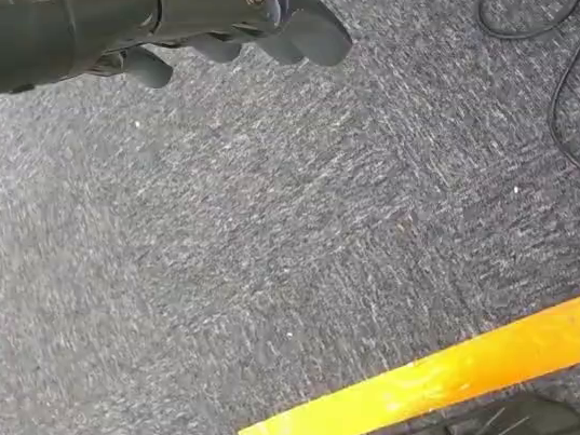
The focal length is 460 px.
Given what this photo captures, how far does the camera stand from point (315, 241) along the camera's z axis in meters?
0.64

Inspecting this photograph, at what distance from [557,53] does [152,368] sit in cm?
71.7

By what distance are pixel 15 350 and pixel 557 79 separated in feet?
3.48

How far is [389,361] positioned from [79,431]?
0.63 meters

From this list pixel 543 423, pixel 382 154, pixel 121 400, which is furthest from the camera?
pixel 121 400

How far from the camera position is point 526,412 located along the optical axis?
0.51 meters

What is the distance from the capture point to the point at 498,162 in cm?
54.1

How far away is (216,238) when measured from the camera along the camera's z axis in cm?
71.5

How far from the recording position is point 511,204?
1.749 ft

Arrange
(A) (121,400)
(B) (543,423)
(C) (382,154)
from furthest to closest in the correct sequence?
(A) (121,400) > (C) (382,154) > (B) (543,423)

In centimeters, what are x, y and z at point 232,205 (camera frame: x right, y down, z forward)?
(-8.9, -1.8, 70.3)

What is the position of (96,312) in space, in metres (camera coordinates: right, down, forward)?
(-0.362, 0.178, 0.831)

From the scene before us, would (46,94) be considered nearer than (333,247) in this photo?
No

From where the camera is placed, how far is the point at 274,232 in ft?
2.19

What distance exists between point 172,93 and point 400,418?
59.3 cm

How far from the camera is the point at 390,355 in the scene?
1.926 ft

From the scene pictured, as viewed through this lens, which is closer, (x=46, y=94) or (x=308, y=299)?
(x=308, y=299)

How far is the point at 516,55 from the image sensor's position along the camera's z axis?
539 millimetres

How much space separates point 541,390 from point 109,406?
0.68m

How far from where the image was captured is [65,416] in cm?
86.3

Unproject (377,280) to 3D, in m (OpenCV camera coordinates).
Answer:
(0.107, 0.079, 0.598)

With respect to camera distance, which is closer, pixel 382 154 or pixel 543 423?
pixel 543 423

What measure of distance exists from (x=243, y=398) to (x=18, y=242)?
2.039 feet
